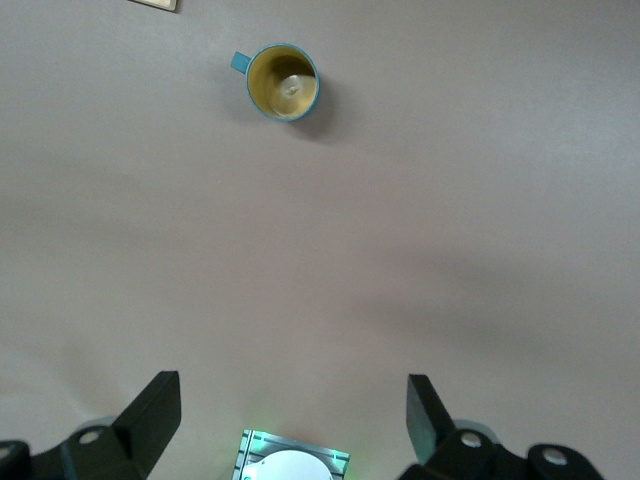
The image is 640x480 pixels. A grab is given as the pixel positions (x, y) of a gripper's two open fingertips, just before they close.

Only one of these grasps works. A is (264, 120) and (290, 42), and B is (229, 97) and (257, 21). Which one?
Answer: A

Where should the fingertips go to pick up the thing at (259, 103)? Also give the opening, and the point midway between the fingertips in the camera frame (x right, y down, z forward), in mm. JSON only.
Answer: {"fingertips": [[250, 103], [308, 50]], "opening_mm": 90, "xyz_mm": [-50, -190, 446]}

